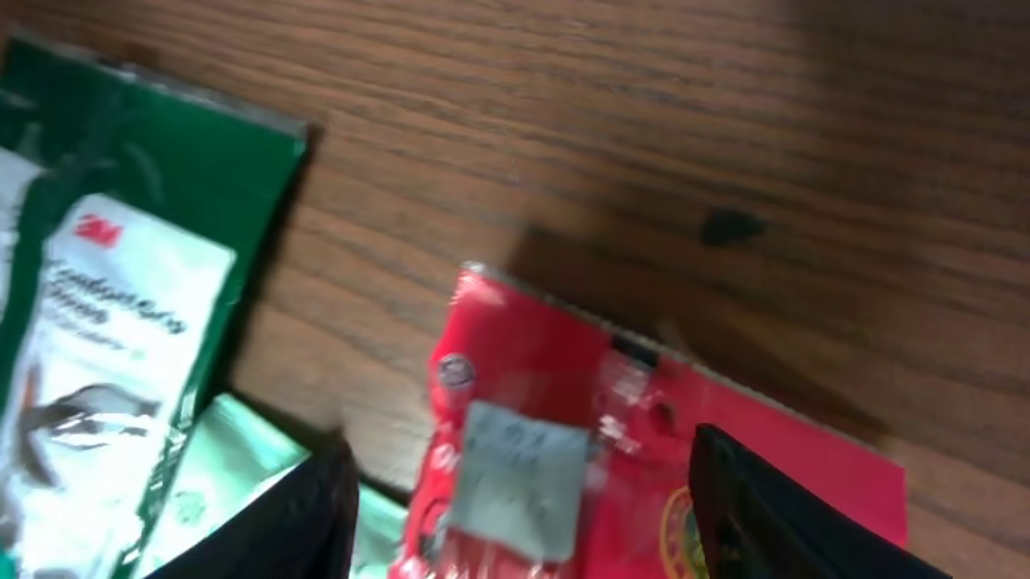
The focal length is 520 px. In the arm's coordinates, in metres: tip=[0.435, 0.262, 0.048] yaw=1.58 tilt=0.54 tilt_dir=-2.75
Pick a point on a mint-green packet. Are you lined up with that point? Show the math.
Mint-green packet: at (242, 465)
Going straight down, the gripper lands at: (528, 454)
Gap right in the picture: about -0.091 m
Gap up in the picture: about -0.015 m
Picture right, in the arm's axes = (cos(yaw), sin(yaw)) = (cos(1.58), sin(1.58)) = (-0.009, 1.000)
Picture up, in the arm's axes = (-sin(yaw), cos(yaw)) = (-1.000, -0.009)
Move = gap right * picture right + gap up * picture up = -0.091 * (-0.009, 1.000) + (-0.015) * (-1.000, -0.009) = (0.016, -0.091) m
New position = tip + move = (0.435, 0.262) + (0.016, -0.091) = (0.451, 0.171) m
Distance to move = sqrt(0.016^2 + (-0.091)^2) = 0.092 m
Lined up (within 0.02 m)? 0.092 >= 0.02, so no
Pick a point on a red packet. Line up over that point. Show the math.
Red packet: at (547, 370)
Going straight down, the gripper lands at: (528, 454)
Gap right in the picture: about 0.003 m
Gap up in the picture: about 0.018 m
Picture right, in the arm's axes = (cos(yaw), sin(yaw)) = (cos(1.58), sin(1.58)) = (-0.009, 1.000)
Picture up, in the arm's axes = (-sin(yaw), cos(yaw)) = (-1.000, -0.009)
Move = gap right * picture right + gap up * picture up = 0.003 * (-0.009, 1.000) + 0.018 * (-1.000, -0.009) = (-0.018, 0.003) m
New position = tip + move = (0.435, 0.262) + (-0.018, 0.003) = (0.417, 0.265) m
Distance to move = sqrt((-0.018)^2 + 0.003^2) = 0.018 m
Lined up before the move (within 0.02 m)? 0.018 < 0.02, so yes
